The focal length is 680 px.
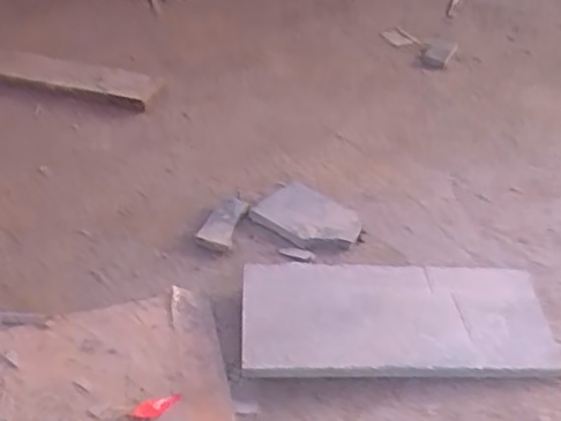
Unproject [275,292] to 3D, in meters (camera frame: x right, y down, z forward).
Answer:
(-0.008, 0.122, 1.010)

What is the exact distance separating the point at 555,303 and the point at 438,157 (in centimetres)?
40.0

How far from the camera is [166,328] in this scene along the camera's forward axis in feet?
3.275

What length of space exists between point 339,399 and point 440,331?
0.182m

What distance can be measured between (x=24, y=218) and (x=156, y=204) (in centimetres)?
22.4

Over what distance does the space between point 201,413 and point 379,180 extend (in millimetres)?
622

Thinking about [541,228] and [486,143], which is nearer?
[541,228]

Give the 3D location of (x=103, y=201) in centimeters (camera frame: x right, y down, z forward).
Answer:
(-31.9, -1.6, 123.7)

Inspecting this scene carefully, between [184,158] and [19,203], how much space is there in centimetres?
30.9

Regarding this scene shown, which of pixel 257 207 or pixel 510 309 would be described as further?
pixel 257 207

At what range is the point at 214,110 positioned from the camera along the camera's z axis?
4.725 ft

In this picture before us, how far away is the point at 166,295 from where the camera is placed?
41.04 inches

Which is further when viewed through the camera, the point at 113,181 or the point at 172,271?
the point at 113,181

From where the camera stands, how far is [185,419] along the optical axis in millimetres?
891

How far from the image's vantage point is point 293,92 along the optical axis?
159.6 cm

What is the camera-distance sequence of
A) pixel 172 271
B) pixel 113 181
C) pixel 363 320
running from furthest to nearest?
1. pixel 113 181
2. pixel 172 271
3. pixel 363 320

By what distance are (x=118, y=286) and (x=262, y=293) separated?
0.233 meters

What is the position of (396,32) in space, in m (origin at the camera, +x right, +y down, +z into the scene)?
(0.293, -0.448, 1.711)

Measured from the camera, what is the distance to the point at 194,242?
1125 millimetres

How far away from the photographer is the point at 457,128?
1.386 metres

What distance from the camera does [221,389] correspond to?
3.040 ft

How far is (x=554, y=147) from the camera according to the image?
1316mm

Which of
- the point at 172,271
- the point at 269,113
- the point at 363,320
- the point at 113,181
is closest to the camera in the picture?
the point at 363,320
